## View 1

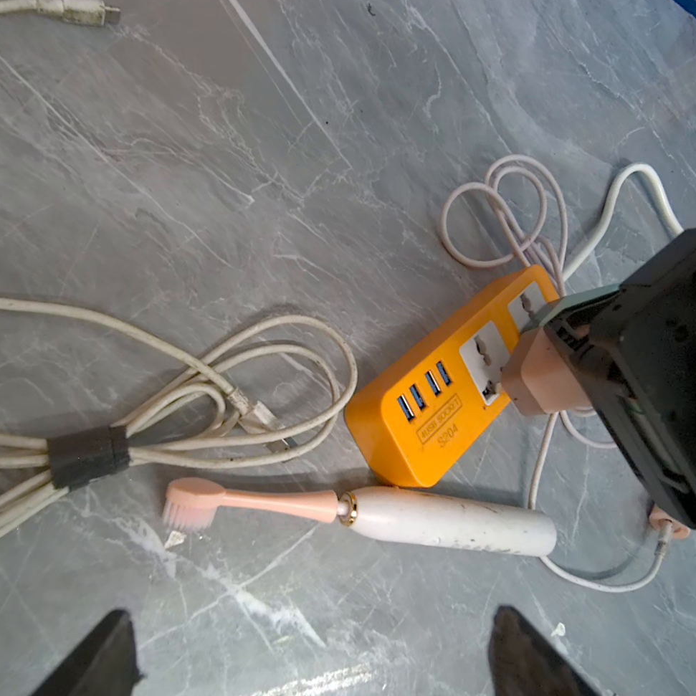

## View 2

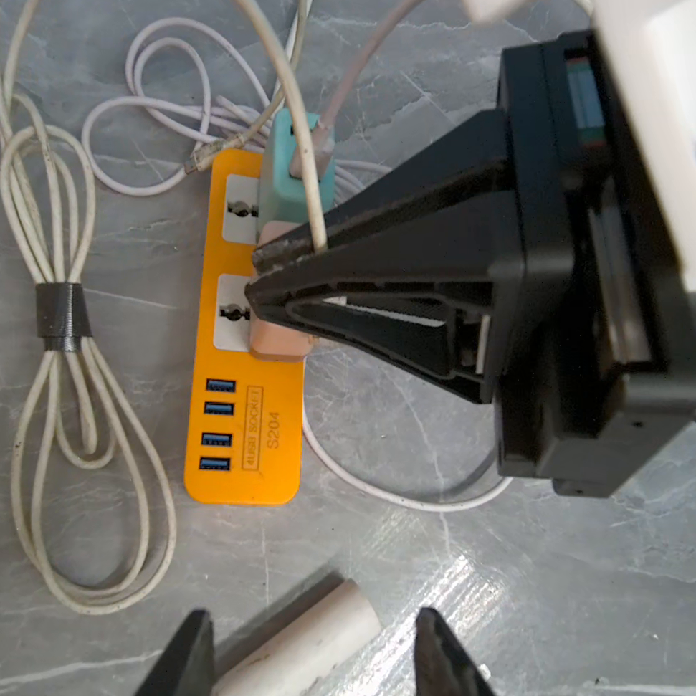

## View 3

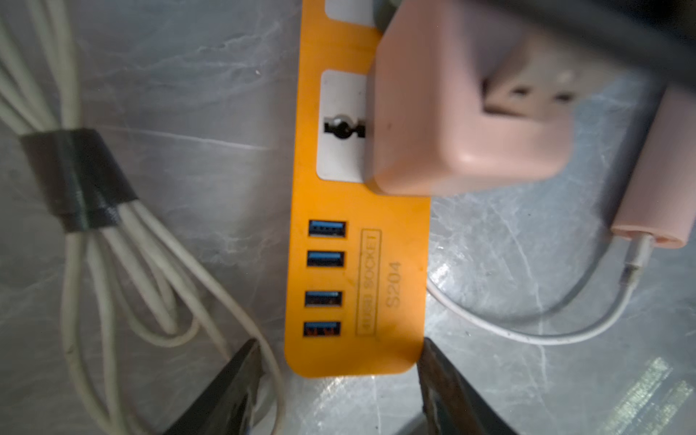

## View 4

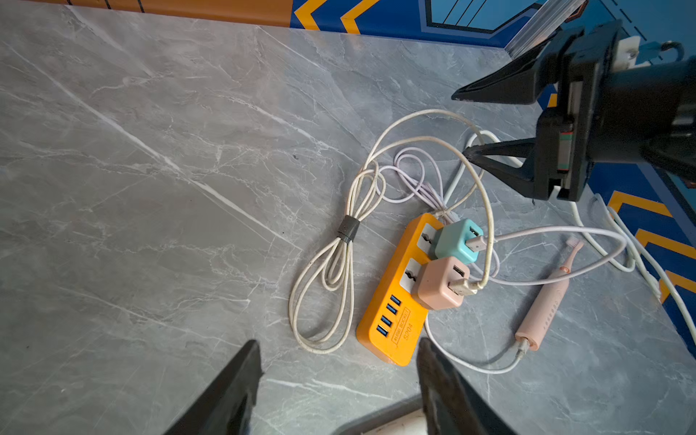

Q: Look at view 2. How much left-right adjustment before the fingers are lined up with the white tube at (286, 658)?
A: 1.2cm to the left
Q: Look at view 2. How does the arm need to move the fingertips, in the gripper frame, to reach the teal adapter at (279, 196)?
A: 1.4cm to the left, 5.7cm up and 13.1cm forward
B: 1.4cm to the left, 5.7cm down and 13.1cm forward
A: A
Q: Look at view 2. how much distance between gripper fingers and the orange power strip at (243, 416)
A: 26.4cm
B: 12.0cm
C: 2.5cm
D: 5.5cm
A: B
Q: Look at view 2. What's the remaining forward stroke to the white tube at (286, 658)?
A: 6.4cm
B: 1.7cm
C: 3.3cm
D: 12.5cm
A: A
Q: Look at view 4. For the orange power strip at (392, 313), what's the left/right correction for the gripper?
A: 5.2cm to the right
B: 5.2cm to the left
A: A
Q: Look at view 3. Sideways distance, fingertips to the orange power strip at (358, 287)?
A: 0.6cm to the right
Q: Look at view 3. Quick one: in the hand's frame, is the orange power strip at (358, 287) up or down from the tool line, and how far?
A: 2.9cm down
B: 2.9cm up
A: B
